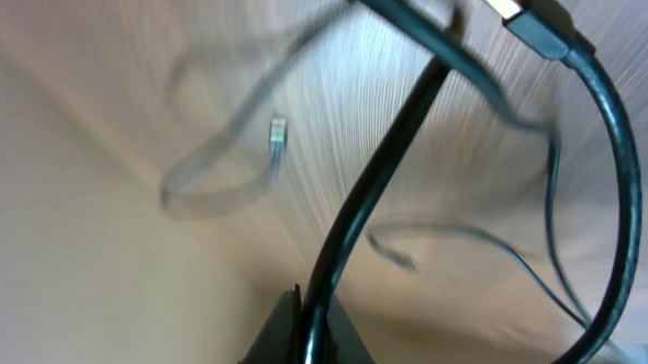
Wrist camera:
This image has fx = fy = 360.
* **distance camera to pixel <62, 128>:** 34.8cm.
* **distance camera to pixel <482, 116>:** 24.7cm.
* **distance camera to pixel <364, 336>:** 91.1cm.
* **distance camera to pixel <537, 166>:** 27.9cm.
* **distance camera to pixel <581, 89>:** 21.1cm.
